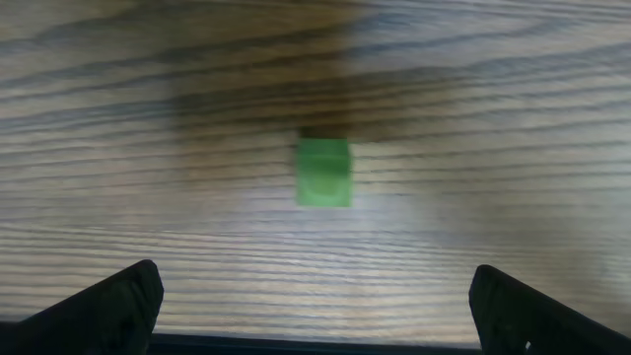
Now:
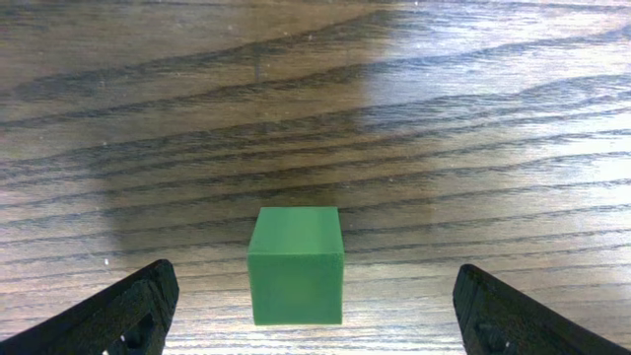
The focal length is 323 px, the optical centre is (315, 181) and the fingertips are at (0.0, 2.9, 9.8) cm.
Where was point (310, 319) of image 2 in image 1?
[330, 204]
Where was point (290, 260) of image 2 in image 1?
[320, 162]
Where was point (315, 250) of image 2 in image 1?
[335, 156]
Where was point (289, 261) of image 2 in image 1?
[319, 162]
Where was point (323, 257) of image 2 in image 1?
[340, 161]
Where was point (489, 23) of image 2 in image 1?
[447, 22]
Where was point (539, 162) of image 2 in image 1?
[481, 113]
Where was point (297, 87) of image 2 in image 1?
[328, 58]
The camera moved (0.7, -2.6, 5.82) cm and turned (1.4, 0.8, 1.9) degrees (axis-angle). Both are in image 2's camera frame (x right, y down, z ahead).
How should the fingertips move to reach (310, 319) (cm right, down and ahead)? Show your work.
In image 1: (330, 204)
Lens distortion: small
Corrected for the turn = (330, 204) rotated by (-1.4, -0.8, -1.9) degrees = (326, 211)
Shift in y = 211 - 319 = -108 px
Pixels from centre = 211 - 181 = 30 px
Depth = (focal length * move down - pixels from centre * move ahead) / shift = (323 * (-2.6) - 30 * 5.82) / (-108) = (-839.8 - 174.6) / (-108) = -1014.4 / (-108) = 9.4 cm
Right of the camera = (x - centre x) * depth / focal length = (310 - 315) * 9.4 / 323 = -0.1 cm
Down from the camera = (y - centre y) * depth / focal length = (319 - 181) * 9.4 / 323 = 4.0 cm
From the fingertips = (right, down, depth) - fingertips = (-0.1, 4.0, 9.4) - (0.0, 2.9, 9.8) = (-0.1, 1.1, -0.4) cm
If I closed now, would that point be between the fingertips? yes
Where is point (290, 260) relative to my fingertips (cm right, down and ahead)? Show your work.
In image 1: (320, 162)
Lens distortion: small
Corrected for the turn = (320, 162) rotated by (-1.4, -0.8, -1.9) degrees = (315, 170)
Shift in y = 170 - 260 = -90 px
Pixels from centre = 170 - 181 = -11 px
Depth = (focal length * move down - pixels from centre * move ahead) / shift = (323 * (-2.6) - (-11) * 5.82) / (-90) = (-839.8 - (-64.02)) / (-90) = -775.78 / (-90) = 8.6 cm
Right of the camera = (x - centre x) * depth / focal length = (290 - 315) * 8.6 / 323 = -0.7 cm
Down from the camera = (y - centre y) * depth / focal length = (260 - 181) * 8.6 / 323 = 2.1 cm
From the fingertips = (right, down, depth) - fingertips = (-0.7, 2.1, 8.6) - (0.0, 2.9, 9.8) = (-0.7, -0.8, -1.2) cm
If I closed now, would that point be between the fingertips? maybe
